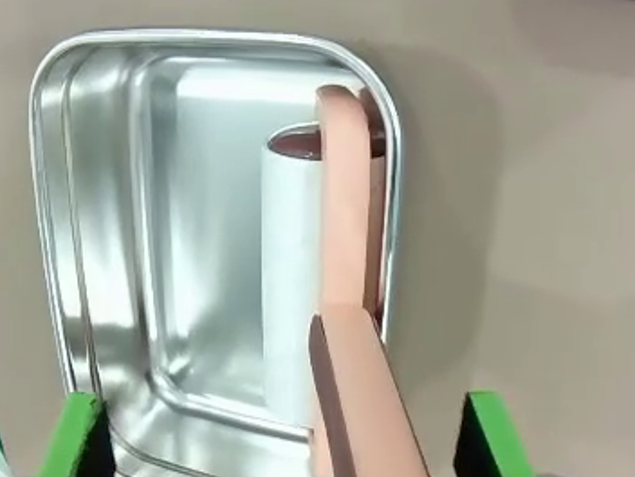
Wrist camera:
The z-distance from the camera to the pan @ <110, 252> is 261 millimetres.
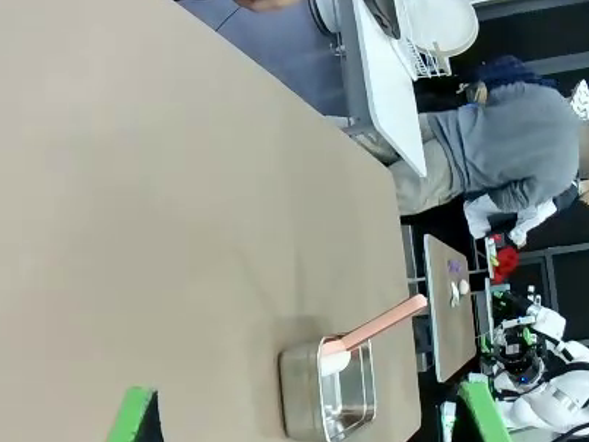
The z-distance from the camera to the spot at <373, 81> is 1298 millimetres.
